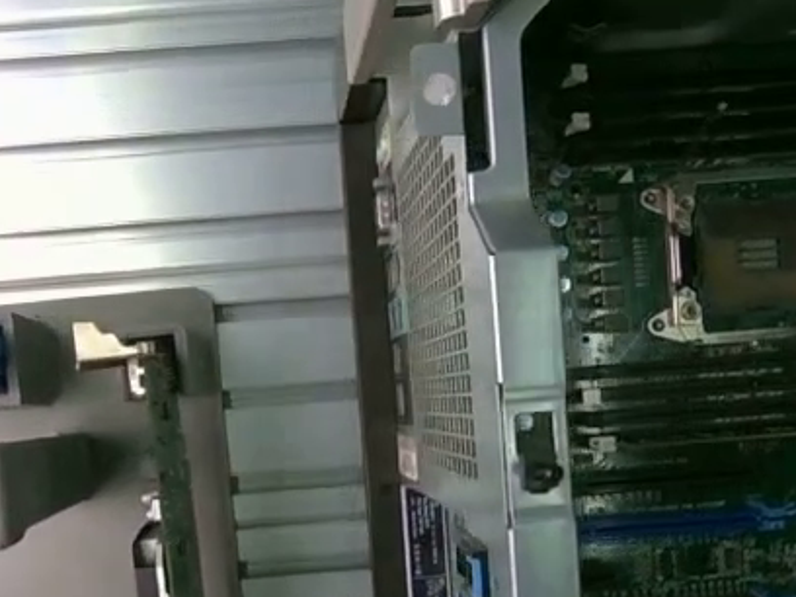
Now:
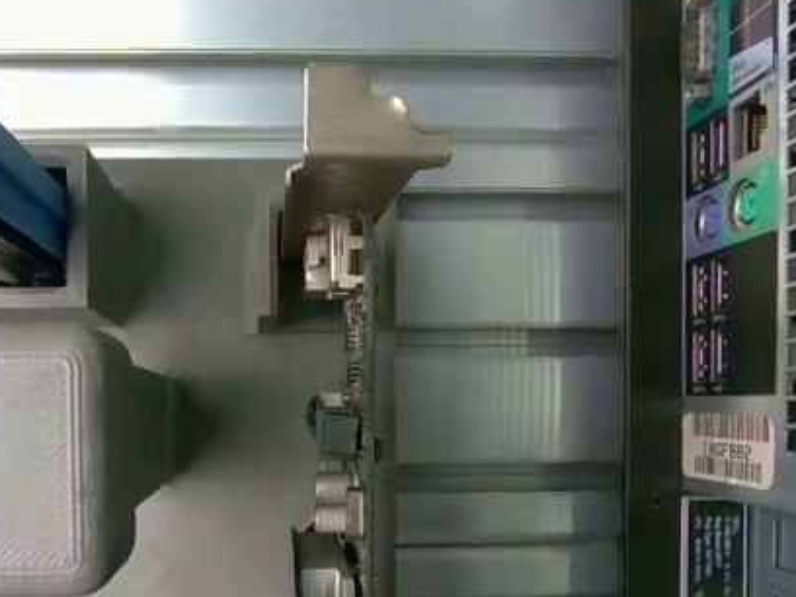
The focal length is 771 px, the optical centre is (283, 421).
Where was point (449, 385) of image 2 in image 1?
[260, 424]
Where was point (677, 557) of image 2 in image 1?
[401, 523]
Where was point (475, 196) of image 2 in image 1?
[266, 304]
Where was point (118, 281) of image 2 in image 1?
[44, 377]
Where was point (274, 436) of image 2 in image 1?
[150, 466]
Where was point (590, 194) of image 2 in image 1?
[338, 297]
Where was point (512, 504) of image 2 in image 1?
[306, 496]
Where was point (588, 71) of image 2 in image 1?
[331, 219]
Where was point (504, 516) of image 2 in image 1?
[302, 504]
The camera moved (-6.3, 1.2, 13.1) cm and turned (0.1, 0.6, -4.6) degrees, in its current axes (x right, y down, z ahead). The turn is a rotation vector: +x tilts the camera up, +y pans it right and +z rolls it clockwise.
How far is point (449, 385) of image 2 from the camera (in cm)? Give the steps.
Same point in image 1: (260, 424)
Lens distortion: small
Corrected for the turn = (260, 424) rotated by (-0.1, -0.6, 4.6) degrees = (252, 423)
Parallax in x = 252 - 449 = -197 px
Pixels from centre = 252 - 283 = -31 px
Depth = (focal length · move right - pixels from centre · move ahead) / parallax = (771 · (-6.3) - (-31) · 13.1) / (-197) = (-4857.3 - (-406.1)) / (-197) = -4451.2 / (-197) = 22.6 cm
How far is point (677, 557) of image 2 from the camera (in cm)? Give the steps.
Same point in image 1: (401, 523)
Lens distortion: small
Corrected for the turn = (401, 523) rotated by (-0.1, -0.6, 4.6) degrees = (384, 533)
Parallax in x = 384 - 677 = -293 px
Pixels from centre = 384 - 283 = 101 px
Depth = (focal length · move right - pixels from centre · move ahead) / parallax = (771 · (-6.3) - 101 · 13.1) / (-293) = (-4857.3 - 1323.1) / (-293) = -6180.4 / (-293) = 21.1 cm
